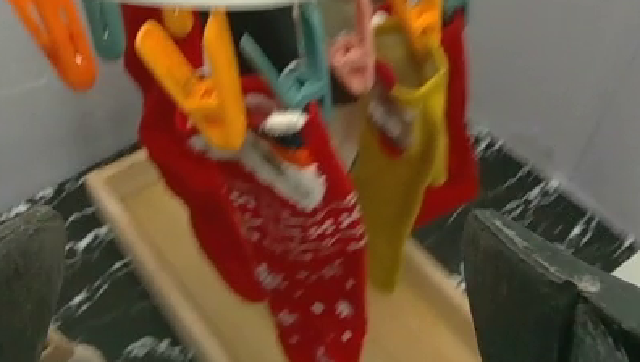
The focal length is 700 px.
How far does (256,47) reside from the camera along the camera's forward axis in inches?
9.87

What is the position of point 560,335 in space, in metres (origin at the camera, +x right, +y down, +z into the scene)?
(0.033, 0.021, 0.098)

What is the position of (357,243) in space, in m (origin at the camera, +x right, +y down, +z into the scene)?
(0.019, 0.032, 0.365)

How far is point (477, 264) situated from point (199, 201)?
1.072ft

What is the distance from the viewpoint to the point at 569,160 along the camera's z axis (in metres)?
0.83

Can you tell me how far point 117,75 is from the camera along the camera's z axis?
2.666ft

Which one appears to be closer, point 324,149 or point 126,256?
point 324,149

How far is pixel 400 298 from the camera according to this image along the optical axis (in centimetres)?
74.2

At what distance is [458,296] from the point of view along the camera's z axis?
2.286 feet

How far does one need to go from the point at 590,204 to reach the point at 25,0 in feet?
2.35

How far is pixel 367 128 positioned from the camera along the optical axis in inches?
17.26

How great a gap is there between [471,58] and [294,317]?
54.4 centimetres

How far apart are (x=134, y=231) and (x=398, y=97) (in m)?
0.44

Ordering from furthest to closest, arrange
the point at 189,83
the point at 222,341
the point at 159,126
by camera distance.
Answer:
1. the point at 222,341
2. the point at 159,126
3. the point at 189,83

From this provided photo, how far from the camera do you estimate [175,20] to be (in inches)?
9.45

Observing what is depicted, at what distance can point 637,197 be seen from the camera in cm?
78.0

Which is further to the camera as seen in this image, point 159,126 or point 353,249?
point 159,126

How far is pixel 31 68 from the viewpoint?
730mm

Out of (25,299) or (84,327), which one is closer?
(25,299)

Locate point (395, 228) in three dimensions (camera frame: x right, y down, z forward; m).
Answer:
(0.054, 0.034, 0.517)

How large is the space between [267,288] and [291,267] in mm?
41

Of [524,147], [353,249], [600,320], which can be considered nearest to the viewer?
[600,320]

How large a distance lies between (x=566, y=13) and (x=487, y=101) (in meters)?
0.18
